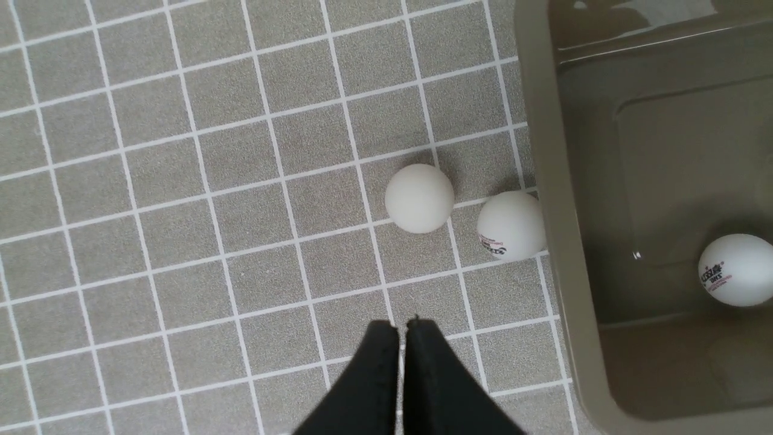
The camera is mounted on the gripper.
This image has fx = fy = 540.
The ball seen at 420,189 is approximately 3.9 cm in width.
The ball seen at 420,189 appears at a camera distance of 30.1 cm.
